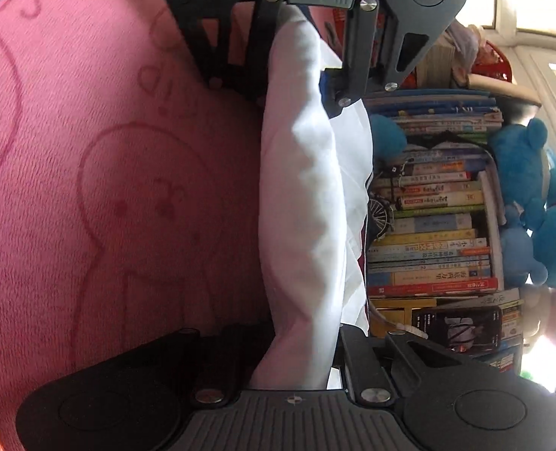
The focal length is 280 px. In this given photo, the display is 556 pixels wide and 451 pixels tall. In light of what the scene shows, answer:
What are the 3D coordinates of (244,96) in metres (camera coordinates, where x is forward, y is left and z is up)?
(0.156, 0.021, 0.077)

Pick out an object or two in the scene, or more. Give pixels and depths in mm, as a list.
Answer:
- pink blanket [99, 194]: 77 mm
- garment [303, 213]: 74 mm

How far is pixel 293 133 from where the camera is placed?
0.251 ft

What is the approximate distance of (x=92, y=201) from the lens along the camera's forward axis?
0.07m

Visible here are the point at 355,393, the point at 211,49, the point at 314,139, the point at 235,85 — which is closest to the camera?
the point at 355,393

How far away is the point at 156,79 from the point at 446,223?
1.483ft

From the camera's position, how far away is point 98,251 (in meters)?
0.08

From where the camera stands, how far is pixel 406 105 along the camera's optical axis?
0.42 m

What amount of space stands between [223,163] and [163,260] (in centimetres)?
6.1

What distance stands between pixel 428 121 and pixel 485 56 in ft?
0.79

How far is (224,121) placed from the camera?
0.465ft

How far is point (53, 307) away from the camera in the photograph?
5.9 cm

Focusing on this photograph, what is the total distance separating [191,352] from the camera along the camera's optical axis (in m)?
0.07

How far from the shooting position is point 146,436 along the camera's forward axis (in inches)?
1.51

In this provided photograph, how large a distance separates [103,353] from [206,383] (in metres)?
0.04

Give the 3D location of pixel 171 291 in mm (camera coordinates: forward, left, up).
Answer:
(102, 41, -25)

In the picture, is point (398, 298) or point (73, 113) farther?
point (398, 298)

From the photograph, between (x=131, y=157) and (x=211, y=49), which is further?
(x=211, y=49)
